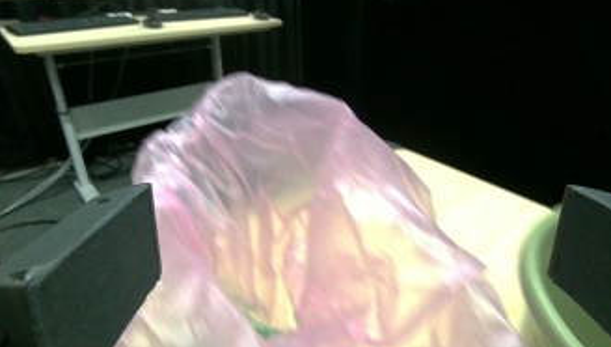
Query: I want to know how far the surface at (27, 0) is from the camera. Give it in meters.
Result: 1.617 meters.
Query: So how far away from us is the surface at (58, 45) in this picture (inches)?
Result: Maybe 52.6 inches.
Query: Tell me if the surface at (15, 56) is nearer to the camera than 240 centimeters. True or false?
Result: true
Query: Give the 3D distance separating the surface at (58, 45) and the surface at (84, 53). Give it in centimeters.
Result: Around 71.2 centimeters.
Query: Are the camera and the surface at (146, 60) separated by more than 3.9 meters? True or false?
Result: false
